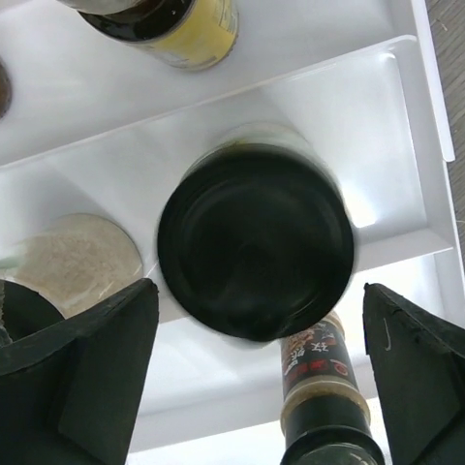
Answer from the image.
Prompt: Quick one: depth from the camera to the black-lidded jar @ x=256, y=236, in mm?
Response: 121 millimetres.

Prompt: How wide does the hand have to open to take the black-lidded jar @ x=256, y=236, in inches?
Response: 2.3 inches.

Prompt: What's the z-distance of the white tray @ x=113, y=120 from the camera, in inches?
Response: 8.7 inches.

